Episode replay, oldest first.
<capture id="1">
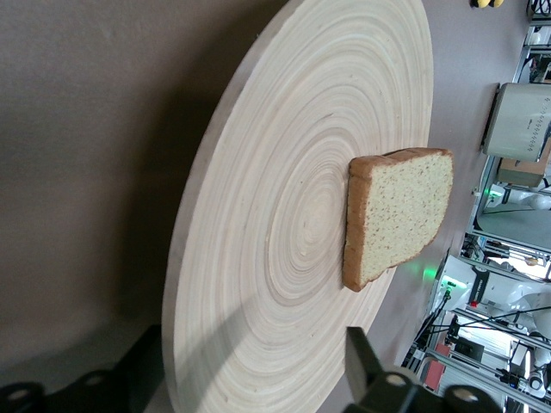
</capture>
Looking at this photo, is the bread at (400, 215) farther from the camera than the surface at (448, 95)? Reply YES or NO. NO
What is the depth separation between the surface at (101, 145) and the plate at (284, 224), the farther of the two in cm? approx. 8.8 cm
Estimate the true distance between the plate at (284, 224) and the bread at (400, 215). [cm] approx. 13.7 cm
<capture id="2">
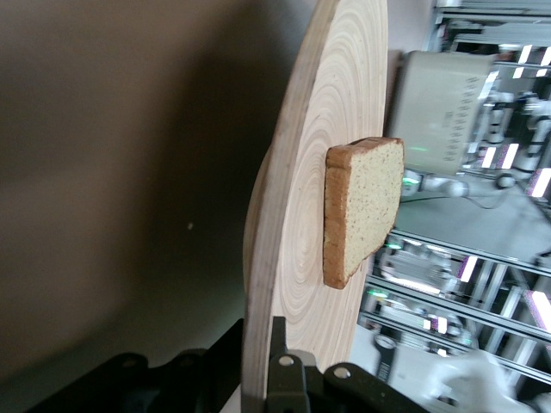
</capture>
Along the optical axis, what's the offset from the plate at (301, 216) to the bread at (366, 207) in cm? approx. 5.5 cm
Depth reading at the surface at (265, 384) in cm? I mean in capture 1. approx. 21.8 cm
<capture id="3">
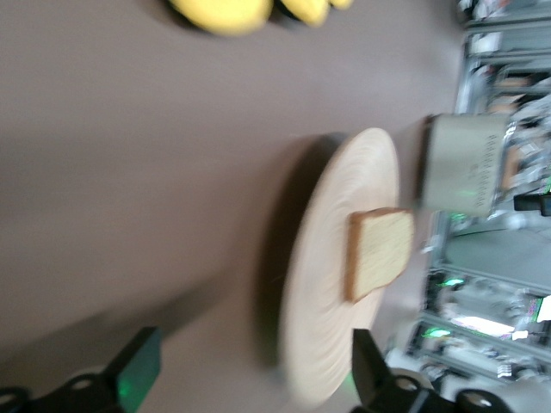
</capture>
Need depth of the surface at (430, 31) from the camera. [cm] approx. 71.3 cm
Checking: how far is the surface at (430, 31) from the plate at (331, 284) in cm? approx. 63.9 cm
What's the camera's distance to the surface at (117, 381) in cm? approx. 11.4 cm
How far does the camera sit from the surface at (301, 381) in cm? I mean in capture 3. approx. 31.8 cm
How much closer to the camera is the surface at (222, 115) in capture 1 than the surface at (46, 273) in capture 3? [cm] 2.7 cm
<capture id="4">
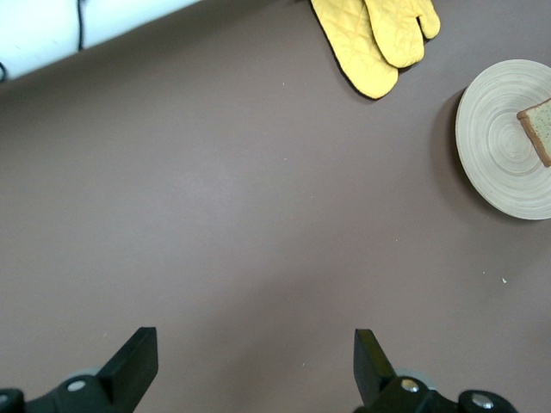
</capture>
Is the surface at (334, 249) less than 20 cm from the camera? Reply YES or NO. NO
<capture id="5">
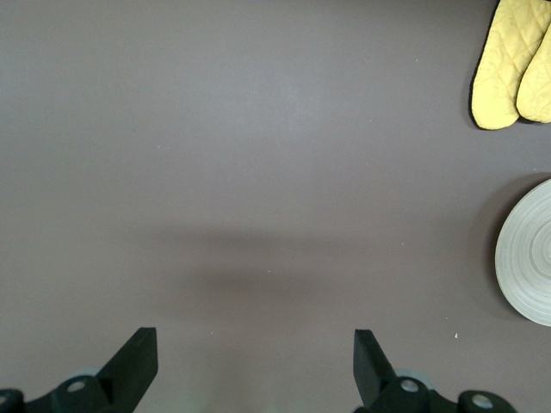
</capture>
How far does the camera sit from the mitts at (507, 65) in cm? approx. 57.3 cm
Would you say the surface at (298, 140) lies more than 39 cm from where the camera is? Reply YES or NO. YES
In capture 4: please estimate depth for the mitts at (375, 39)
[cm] approx. 57.0 cm
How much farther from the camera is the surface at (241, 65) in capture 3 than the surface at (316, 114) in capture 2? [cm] 4.0 cm
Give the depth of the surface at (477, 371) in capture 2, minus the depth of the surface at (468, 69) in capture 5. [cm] 14.8 cm
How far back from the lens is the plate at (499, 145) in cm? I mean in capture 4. approx. 60.6 cm
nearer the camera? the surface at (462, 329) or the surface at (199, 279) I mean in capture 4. the surface at (199, 279)
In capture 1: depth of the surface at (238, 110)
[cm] approx. 11.6 cm
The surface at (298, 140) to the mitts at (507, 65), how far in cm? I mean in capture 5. approx. 38.4 cm
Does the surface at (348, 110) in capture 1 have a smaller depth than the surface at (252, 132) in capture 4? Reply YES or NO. YES
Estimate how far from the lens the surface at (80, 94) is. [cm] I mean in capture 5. approx. 55.7 cm
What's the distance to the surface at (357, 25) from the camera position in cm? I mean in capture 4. approx. 58.0 cm
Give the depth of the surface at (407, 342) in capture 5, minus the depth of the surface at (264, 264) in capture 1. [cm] 46.4 cm
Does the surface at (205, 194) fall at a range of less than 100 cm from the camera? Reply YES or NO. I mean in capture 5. YES
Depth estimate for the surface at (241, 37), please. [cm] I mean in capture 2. approx. 16.7 cm
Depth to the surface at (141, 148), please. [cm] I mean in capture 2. approx. 12.8 cm
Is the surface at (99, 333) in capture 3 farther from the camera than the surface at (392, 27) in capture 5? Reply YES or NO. NO
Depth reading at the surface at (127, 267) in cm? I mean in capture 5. approx. 61.0 cm
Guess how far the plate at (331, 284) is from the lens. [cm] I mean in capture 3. approx. 36.9 cm
